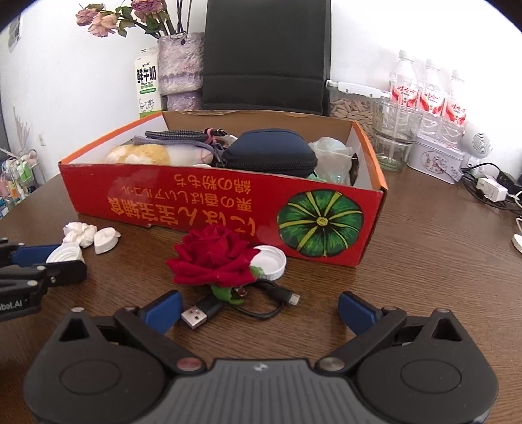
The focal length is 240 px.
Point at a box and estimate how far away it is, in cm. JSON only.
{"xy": [319, 221], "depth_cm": 16.1}
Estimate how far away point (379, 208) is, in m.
0.14
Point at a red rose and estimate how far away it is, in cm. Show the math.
Pixel: (214, 255)
Edge pixels: (178, 253), (252, 258)
Apparent size = sqrt((252 - 178)^2 + (258 - 253)^2) = 74 px
Actual size ≈ 4.9 cm
Depth = focal length * actual size / apparent size = 240 * 4.9 / 74 = 15.9 cm
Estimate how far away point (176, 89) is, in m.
0.44
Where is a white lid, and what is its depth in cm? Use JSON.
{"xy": [270, 259], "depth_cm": 17.7}
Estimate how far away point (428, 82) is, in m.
0.32
